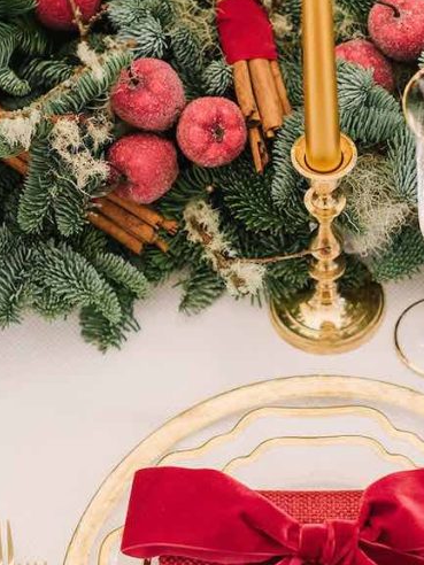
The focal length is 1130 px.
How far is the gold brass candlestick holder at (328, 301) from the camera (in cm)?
97.7
